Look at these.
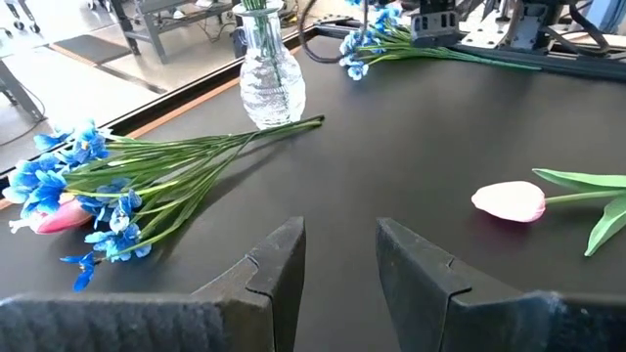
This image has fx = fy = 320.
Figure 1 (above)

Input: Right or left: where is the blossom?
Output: Left
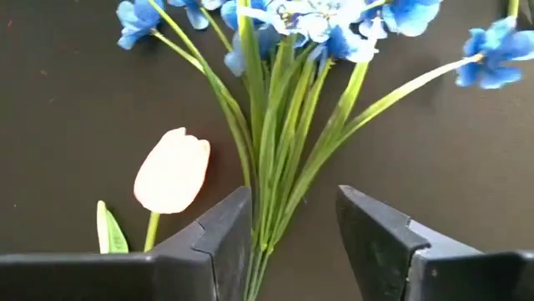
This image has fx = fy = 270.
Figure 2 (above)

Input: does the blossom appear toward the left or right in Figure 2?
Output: Left
